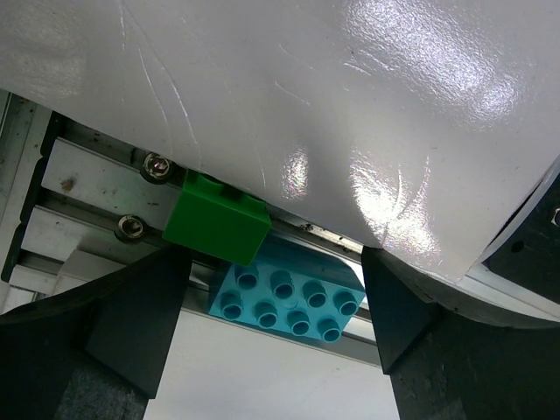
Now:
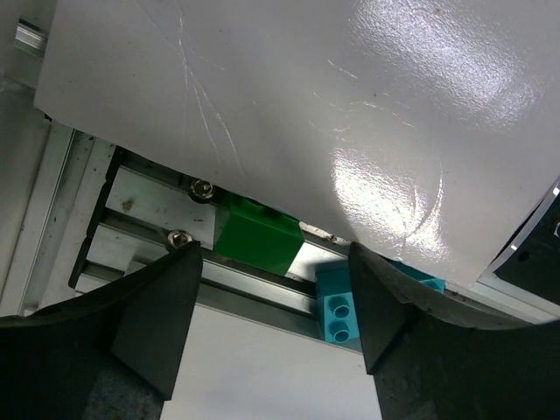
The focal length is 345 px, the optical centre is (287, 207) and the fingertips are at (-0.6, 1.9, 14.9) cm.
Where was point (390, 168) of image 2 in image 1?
[371, 141]
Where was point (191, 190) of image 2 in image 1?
[144, 168]
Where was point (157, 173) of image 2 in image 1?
[105, 148]
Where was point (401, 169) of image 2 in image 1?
[383, 143]
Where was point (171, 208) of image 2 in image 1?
[120, 189]
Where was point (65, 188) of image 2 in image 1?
[4, 169]
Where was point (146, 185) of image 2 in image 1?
[91, 162]
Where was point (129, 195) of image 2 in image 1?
[69, 173]
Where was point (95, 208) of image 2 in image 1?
[30, 188]
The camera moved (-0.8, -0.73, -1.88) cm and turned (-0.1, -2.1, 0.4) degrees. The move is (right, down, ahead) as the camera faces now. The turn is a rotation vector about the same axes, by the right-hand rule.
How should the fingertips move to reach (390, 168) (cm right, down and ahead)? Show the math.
Match in image 1: (371, 141)
Lens distortion: small
Corrected for the turn = (371, 141) rotated by (0.1, 2.1, -0.4) degrees = (384, 139)
Parallax in y = 139 − 168 = -29 px
Pixels from centre = 139 − 207 = -68 px
Depth = (focal length × move down − pixels from centre × move ahead) / parallax = (345 × (-0.73) − (-68) × (-1.88)) / (-29) = (-251.85 − 127.84) / (-29) = -379.69 / (-29) = 13.1 cm
Right of the camera = (x − centre x) × depth / focal length = (390 − 287) × 13.1 / 345 = 3.9 cm
Down from the camera = (y − centre y) × depth / focal length = (168 − 207) × 13.1 / 345 = -1.5 cm
From the fingertips = (right, down, depth) − fingertips = (3.9, -1.5, 13.1) − (-0.6, 1.9, 14.9) = (4.5, -3.4, -1.8) cm
Is that point where the fingertips would close? no
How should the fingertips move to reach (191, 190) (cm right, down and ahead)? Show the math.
Match in image 1: (144, 168)
Lens distortion: small
Corrected for the turn = (144, 168) rotated by (0.1, 2.1, -0.4) degrees = (158, 169)
Parallax in x = 158 − 191 = -33 px
Pixels from centre = 158 − 287 = -129 px
Depth = (focal length × move right − pixels from centre × move ahead) / parallax = (345 × (-0.8) − (-129) × (-1.88)) / (-33) = (-276 − 242.52) / (-33) = -518.52 / (-33) = 15.7 cm
Right of the camera = (x − centre x) × depth / focal length = (191 − 287) × 15.7 / 345 = -4.4 cm
Down from the camera = (y − centre y) × depth / focal length = (190 − 207) × 15.7 / 345 = -0.8 cm
From the fingertips = (right, down, depth) − fingertips = (-4.4, -0.8, 15.7) − (-0.6, 1.9, 14.9) = (-3.8, -2.7, 0.8) cm
Is that point where the fingertips would close? no
